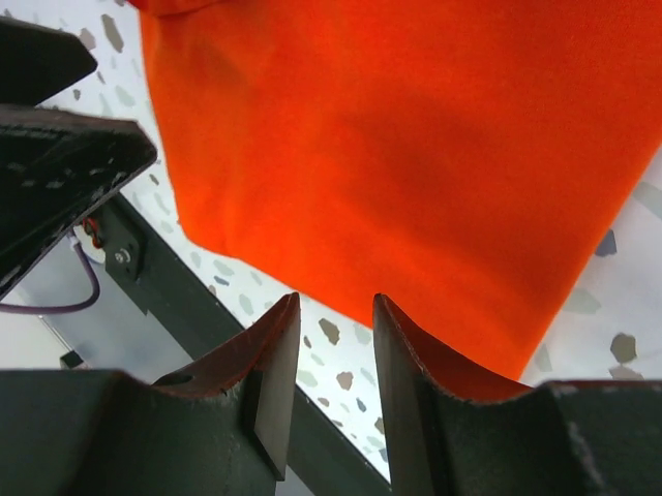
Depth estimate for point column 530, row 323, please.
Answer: 158 millimetres
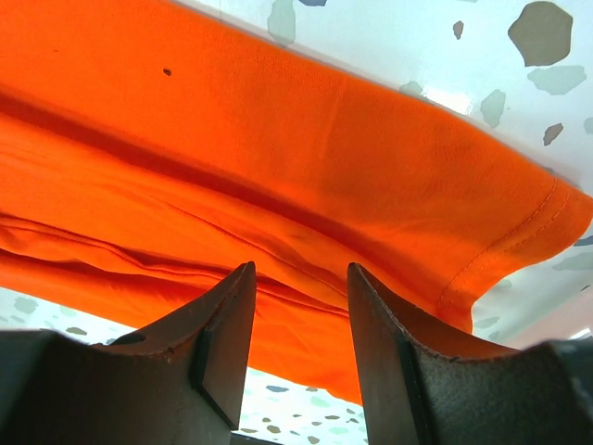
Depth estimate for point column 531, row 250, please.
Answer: 149 millimetres
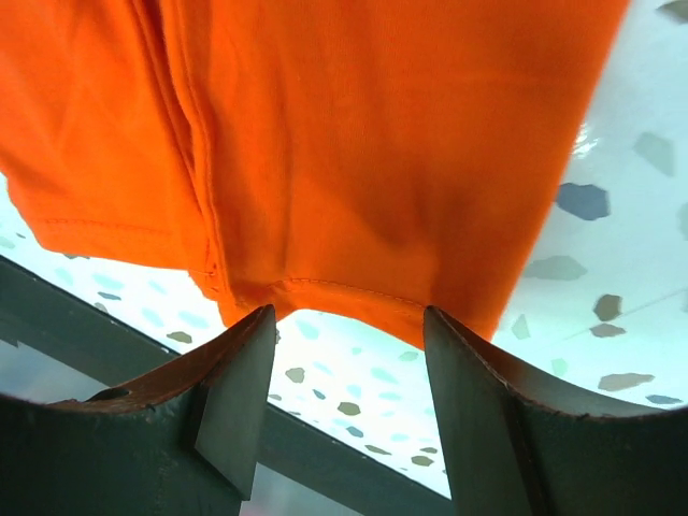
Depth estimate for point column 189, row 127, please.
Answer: 123 millimetres
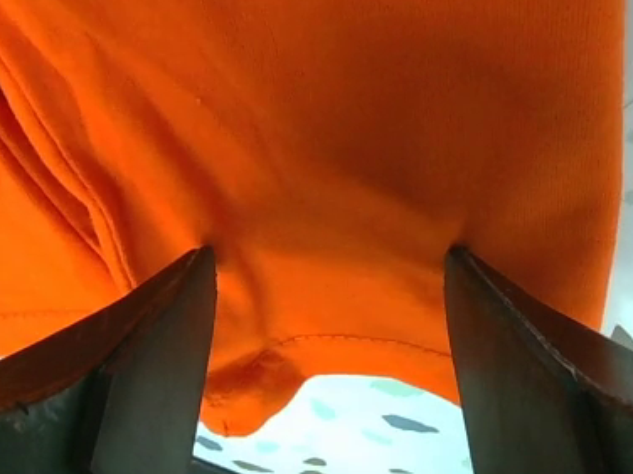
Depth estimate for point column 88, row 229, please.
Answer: 164 millimetres
